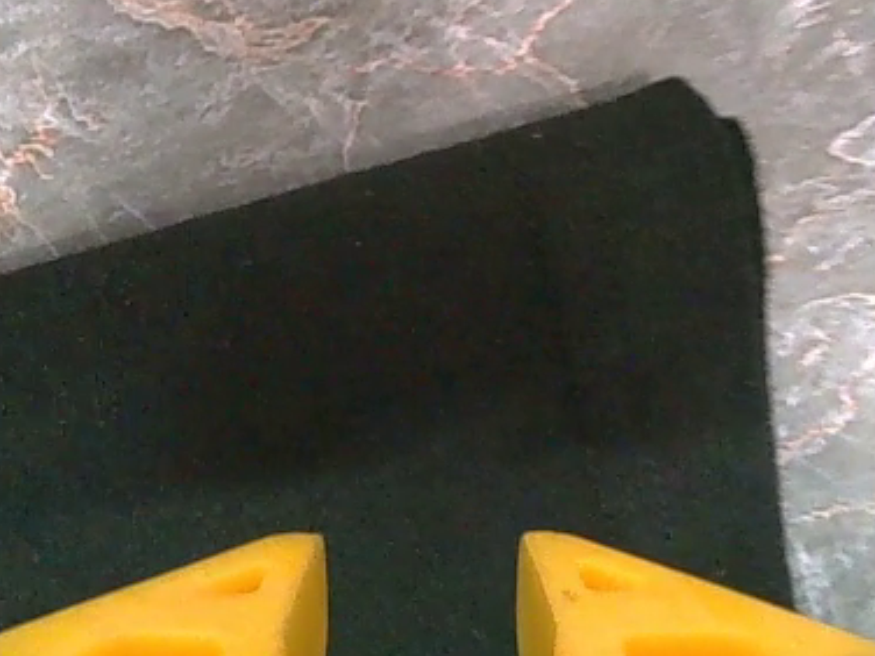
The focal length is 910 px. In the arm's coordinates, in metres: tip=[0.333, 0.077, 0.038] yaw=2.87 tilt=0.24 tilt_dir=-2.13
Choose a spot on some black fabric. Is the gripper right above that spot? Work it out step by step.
Black fabric: at (436, 357)
Going straight down, the gripper lands at: (412, 477)
Offset right in the picture: about 0.003 m
Offset up in the picture: about 0.015 m
Picture right, in the arm's axes = (cos(yaw), sin(yaw)) = (cos(2.87), sin(2.87)) = (-0.963, 0.268)
Picture up, in the arm's axes = (-sin(yaw), cos(yaw)) = (-0.268, -0.963)
Move = offset right * picture right + offset up * picture up = 0.003 * (-0.963, 0.268) + 0.015 * (-0.268, -0.963) = (-0.007, -0.014) m
Goal = tip + move = (0.333, 0.077) + (-0.007, -0.014) = (0.326, 0.063) m
Distance to move = sqrt((-0.007)^2 + (-0.014)^2) = 0.016 m
Lined up (within 0.02 m)? 0.016 < 0.02, so yes
